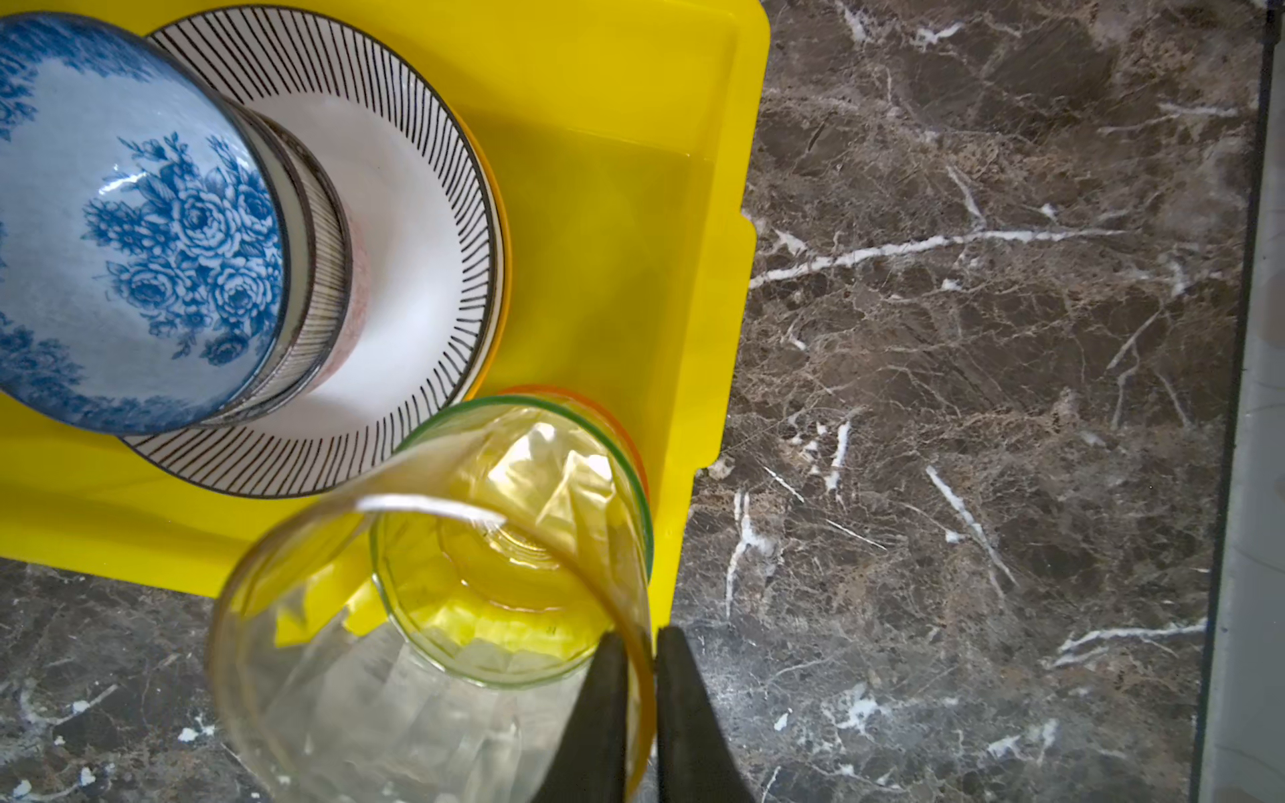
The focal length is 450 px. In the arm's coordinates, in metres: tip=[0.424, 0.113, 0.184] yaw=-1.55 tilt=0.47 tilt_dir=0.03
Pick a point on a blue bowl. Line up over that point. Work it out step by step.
Blue bowl: pixel (144, 286)
Where the gripper would land: (637, 491)
Gap right in the image: about -0.198 m
Gap up in the image: about 0.093 m
Image right, in the arm's axes = (cos(yaw), sin(yaw)) = (cos(-1.55), sin(-1.55)) = (0.021, -1.000)
Image up, in the arm's axes = (-sin(yaw), cos(yaw)) = (1.000, 0.021)
Move = gap right * image right + gap up * image up = -0.198 * (0.021, -1.000) + 0.093 * (1.000, 0.021) = (0.089, 0.200) m
New position = tip + move = (0.424, 0.113) + (0.089, 0.200) = (0.513, 0.313) m
Distance to move = sqrt(0.089^2 + 0.200^2) = 0.219 m
Lined up already (within 0.02 m)? 0.219 >= 0.02, so no
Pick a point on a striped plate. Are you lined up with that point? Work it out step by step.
Striped plate: pixel (301, 68)
Where the gripper would land: (637, 491)
Gap right in the image: about -0.156 m
Gap up in the image: about 0.194 m
Image right, in the arm's axes = (cos(yaw), sin(yaw)) = (cos(-1.55), sin(-1.55)) = (0.021, -1.000)
Image up, in the arm's axes = (-sin(yaw), cos(yaw)) = (1.000, 0.021)
Move = gap right * image right + gap up * image up = -0.156 * (0.021, -1.000) + 0.194 * (1.000, 0.021) = (0.191, 0.160) m
New position = tip + move = (0.424, 0.113) + (0.191, 0.160) = (0.615, 0.273) m
Distance to move = sqrt(0.191^2 + 0.160^2) = 0.249 m
Lined up (within 0.02 m)? 0.249 >= 0.02, so no
